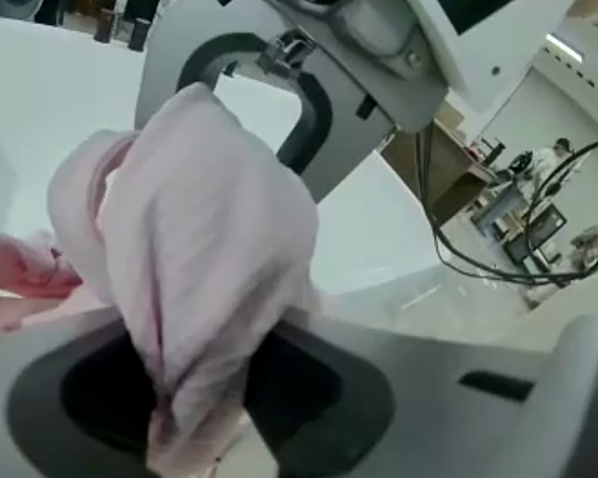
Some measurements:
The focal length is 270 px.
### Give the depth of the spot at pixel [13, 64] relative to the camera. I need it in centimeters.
32.9 cm

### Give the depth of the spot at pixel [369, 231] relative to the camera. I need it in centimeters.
99.8 cm

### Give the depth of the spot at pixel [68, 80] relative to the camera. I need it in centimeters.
45.1 cm

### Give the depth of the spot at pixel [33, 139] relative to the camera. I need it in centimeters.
48.7 cm

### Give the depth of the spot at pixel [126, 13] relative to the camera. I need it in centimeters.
146.4 cm

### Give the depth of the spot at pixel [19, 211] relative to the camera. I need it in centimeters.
51.7 cm

